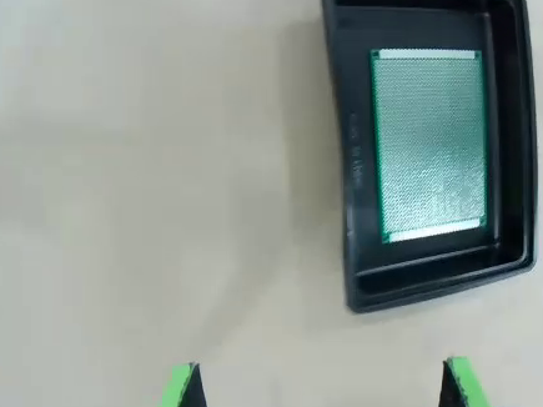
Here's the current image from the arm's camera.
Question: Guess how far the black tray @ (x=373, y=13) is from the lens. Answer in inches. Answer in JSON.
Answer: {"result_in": 9.8}

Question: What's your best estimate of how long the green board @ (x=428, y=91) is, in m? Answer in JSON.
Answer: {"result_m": 0.120}

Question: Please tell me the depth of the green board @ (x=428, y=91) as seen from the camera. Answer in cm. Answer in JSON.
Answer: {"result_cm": 27.0}

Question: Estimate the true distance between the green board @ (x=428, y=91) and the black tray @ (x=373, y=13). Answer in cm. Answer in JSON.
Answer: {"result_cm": 6.0}

